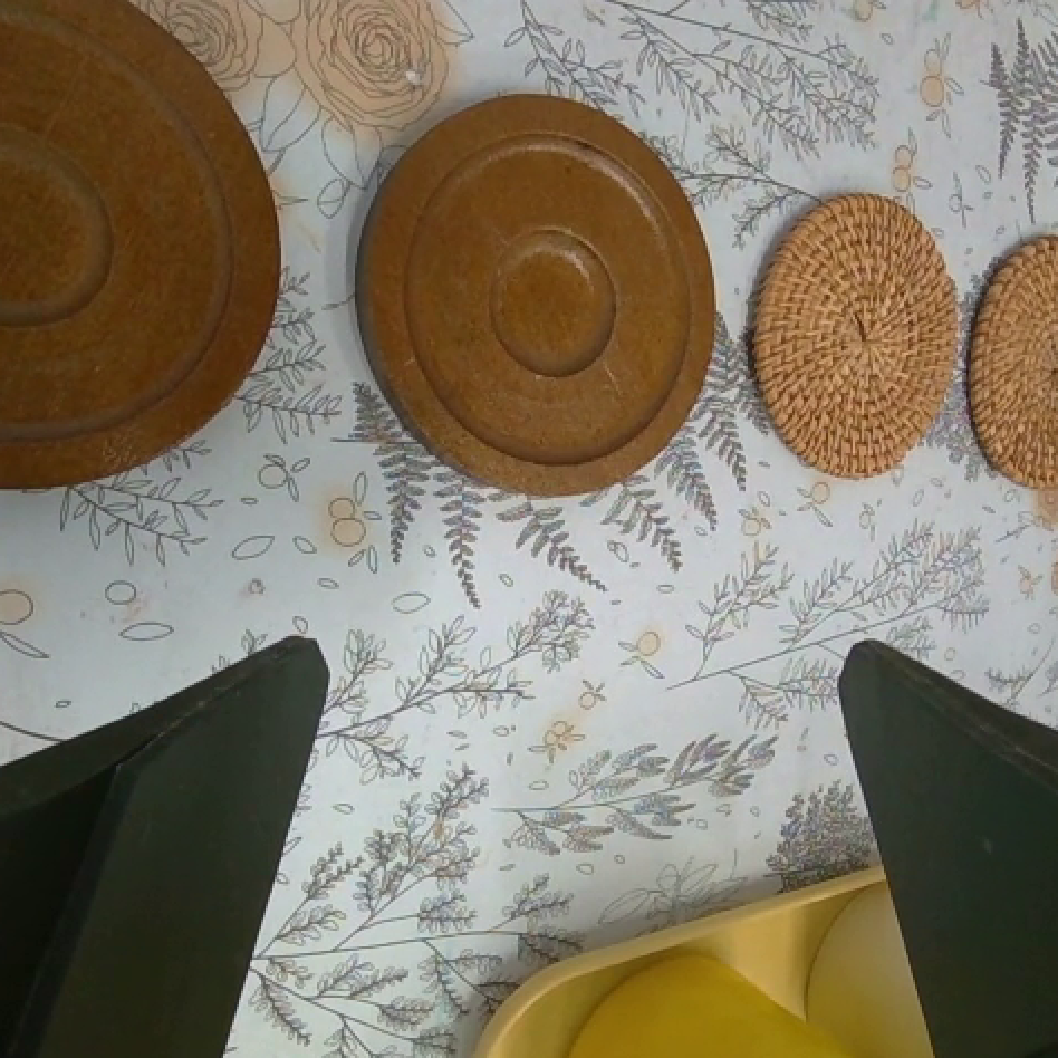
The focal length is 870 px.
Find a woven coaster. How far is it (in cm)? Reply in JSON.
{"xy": [855, 318], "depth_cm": 30.7}
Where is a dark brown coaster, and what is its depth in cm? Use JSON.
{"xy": [539, 291], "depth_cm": 24.5}
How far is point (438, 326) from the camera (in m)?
0.228
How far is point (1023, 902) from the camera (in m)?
0.088
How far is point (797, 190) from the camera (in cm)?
29.4
